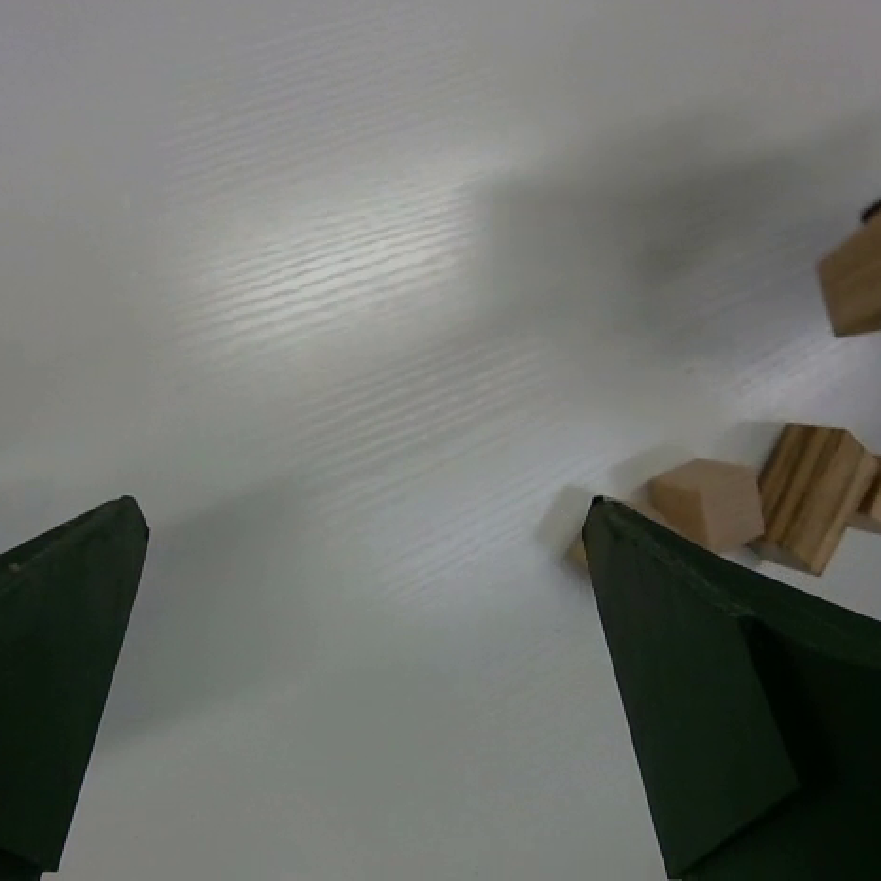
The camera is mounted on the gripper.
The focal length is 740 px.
1. Which way should the cube seen at 709,501 slide to get closer to the centre of the photo, right or left?
A. right B. left
B. left
2. Would the wood block seen at 817,475 be on the right or left hand side of a person looking over the camera's shoulder?
A. right B. left
A. right
3. Gripper's trailing side when heading for the wood block seen at 817,475, camera view: right or left?
A. right B. left
B. left
4. Suppose the cube seen at 709,501 gets nudged to the left in the picture; would it end up more centred?
A. no B. yes
B. yes
